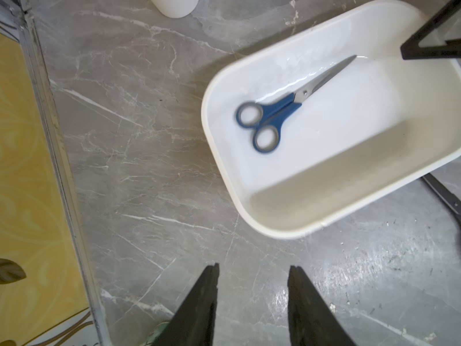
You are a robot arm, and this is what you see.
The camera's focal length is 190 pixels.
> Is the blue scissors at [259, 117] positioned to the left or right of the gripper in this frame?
right
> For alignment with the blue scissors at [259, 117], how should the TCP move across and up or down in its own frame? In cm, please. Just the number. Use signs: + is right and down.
1.2, -2.9
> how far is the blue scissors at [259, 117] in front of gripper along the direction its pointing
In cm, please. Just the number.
19.0
